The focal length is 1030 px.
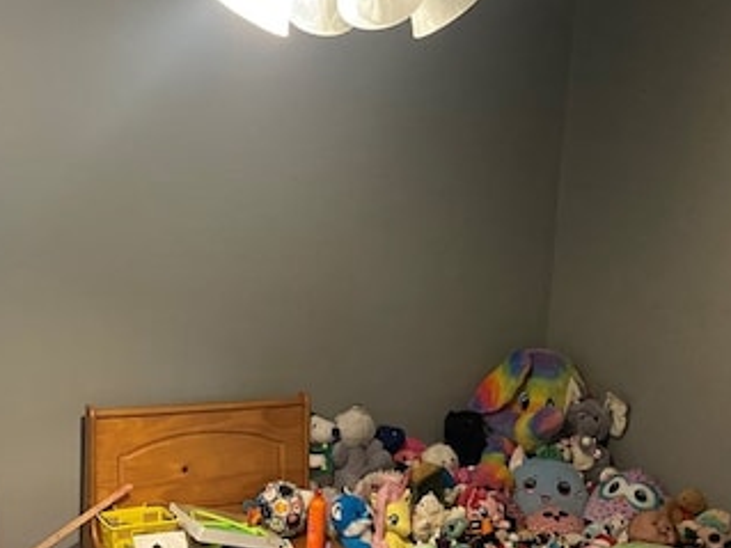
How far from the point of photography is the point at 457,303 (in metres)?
3.78

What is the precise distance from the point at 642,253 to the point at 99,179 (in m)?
1.84

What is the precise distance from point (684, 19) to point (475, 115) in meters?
0.71

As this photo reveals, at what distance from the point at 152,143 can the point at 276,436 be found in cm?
102

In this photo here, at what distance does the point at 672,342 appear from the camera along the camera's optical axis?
354 centimetres

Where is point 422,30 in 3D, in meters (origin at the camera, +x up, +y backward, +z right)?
(0.48, -2.12, 0.11)

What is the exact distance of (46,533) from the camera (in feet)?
9.98

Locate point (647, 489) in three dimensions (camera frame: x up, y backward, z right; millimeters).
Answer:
(-709, -3454, 915)

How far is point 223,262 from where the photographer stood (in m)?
3.28

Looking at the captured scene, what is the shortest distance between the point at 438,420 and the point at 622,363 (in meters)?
0.67

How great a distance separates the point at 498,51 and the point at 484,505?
1.58 m

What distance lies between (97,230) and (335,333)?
3.00 feet

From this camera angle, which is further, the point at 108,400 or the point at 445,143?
the point at 445,143

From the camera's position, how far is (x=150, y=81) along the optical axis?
3101 millimetres

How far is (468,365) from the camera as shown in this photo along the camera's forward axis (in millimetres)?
3842

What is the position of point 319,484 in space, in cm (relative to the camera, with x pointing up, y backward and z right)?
(-71, -345, -15)

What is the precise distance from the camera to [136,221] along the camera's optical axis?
3.11 m

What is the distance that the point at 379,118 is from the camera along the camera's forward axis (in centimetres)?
353

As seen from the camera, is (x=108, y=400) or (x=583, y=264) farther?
(x=583, y=264)

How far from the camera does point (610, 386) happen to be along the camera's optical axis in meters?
3.77

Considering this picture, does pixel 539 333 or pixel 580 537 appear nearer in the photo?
pixel 580 537
